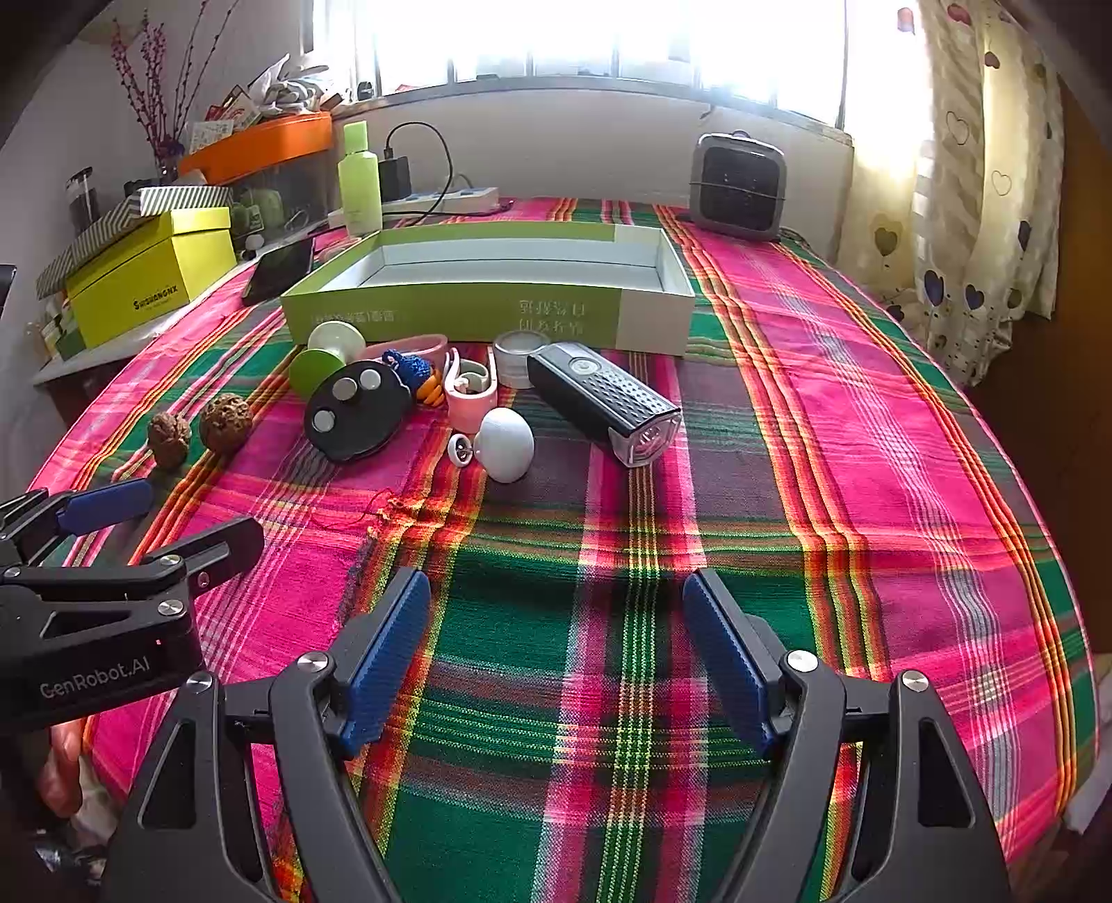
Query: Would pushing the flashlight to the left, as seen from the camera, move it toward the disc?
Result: Yes.
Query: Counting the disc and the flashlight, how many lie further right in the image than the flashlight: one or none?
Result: None.
